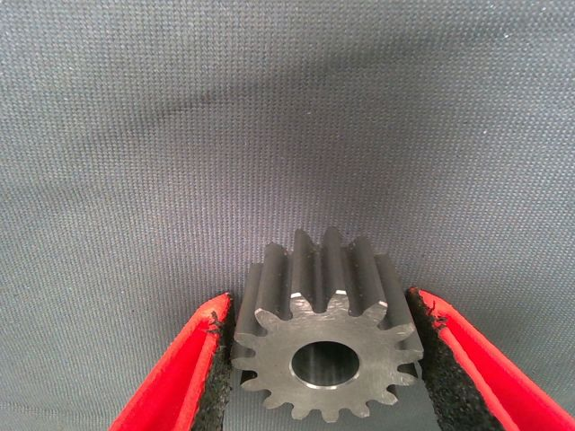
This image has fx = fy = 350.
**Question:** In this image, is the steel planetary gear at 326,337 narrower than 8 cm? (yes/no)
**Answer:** Yes.

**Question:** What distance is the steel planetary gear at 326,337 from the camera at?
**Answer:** About 6.9 cm.

